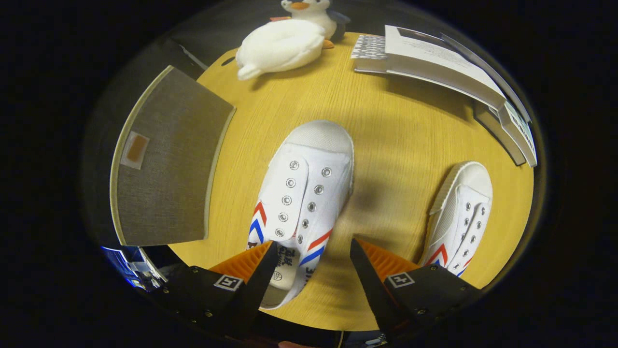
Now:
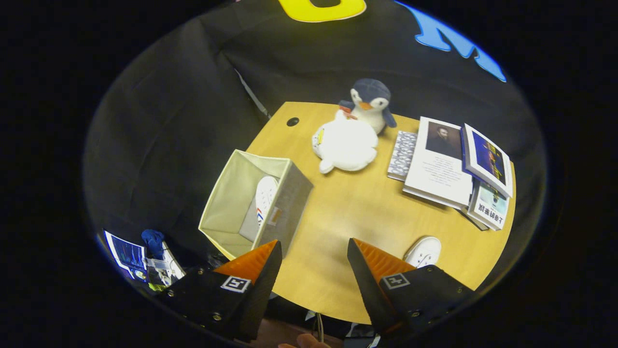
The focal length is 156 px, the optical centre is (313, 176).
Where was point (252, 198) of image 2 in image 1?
hidden
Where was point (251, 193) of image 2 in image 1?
hidden
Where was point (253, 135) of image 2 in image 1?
hidden
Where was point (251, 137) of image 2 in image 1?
hidden
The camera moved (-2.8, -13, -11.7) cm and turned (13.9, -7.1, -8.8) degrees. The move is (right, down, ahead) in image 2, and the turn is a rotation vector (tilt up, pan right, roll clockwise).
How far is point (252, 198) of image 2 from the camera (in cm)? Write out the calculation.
Match in image 1: hidden, so can't triangulate
Depth: about 48.7 cm
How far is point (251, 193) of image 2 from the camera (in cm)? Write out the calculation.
Match in image 1: hidden, so can't triangulate
Depth: about 48.0 cm
